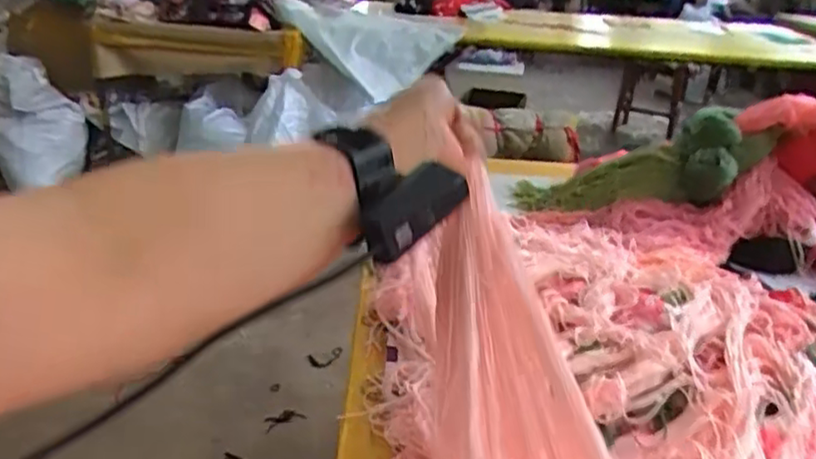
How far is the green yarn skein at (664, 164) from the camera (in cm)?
91.6
